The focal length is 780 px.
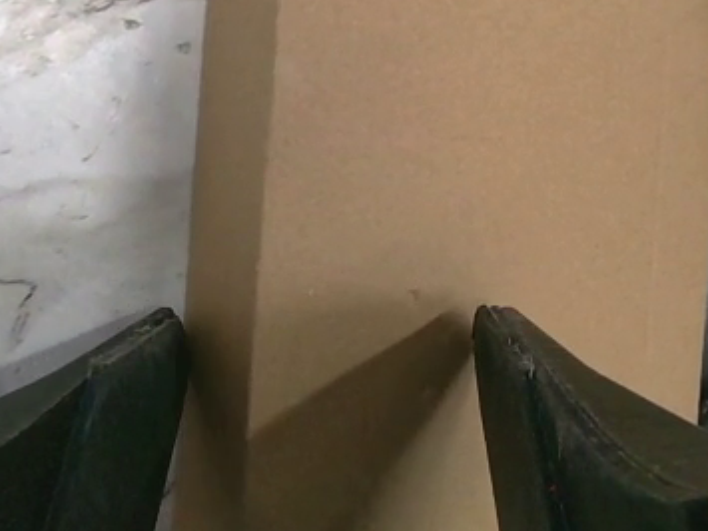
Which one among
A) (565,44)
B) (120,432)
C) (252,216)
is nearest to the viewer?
(120,432)

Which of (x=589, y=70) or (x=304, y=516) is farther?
(x=589, y=70)

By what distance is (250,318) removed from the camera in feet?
0.429

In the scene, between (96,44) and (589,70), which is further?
(589,70)

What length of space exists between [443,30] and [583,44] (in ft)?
0.123

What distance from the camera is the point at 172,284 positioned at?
0.503 feet

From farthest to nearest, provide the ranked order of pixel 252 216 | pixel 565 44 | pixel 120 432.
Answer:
pixel 565 44
pixel 252 216
pixel 120 432

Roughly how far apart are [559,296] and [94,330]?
3.70 inches

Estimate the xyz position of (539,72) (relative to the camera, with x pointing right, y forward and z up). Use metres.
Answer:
(0.038, 0.158, 0.039)

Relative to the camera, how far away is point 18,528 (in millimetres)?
78

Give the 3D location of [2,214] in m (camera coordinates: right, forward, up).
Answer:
(-0.061, 0.135, 0.009)

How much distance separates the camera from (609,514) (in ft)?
0.234

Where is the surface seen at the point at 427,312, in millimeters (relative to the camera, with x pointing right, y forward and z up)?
(14, 148, -9)

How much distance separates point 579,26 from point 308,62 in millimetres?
66

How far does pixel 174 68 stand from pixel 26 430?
3.32 inches

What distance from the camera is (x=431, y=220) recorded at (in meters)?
0.146

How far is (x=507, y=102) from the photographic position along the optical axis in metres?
0.154

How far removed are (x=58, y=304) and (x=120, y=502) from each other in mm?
46

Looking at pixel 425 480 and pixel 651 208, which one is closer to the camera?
pixel 425 480

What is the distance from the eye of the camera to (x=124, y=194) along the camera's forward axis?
14.7cm

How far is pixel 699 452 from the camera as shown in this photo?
79 mm

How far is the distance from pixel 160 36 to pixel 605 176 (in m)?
0.098

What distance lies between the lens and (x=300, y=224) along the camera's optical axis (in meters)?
0.133
